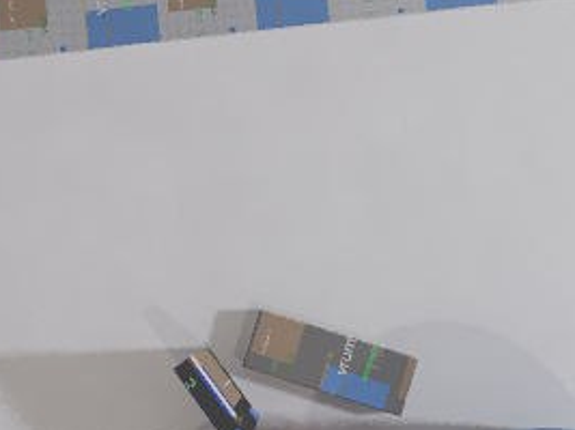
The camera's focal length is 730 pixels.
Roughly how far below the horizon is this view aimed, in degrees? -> 84
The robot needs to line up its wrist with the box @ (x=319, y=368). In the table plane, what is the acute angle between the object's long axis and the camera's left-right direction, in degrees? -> 18
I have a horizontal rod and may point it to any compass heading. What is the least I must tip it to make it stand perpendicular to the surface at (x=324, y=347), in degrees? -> 90
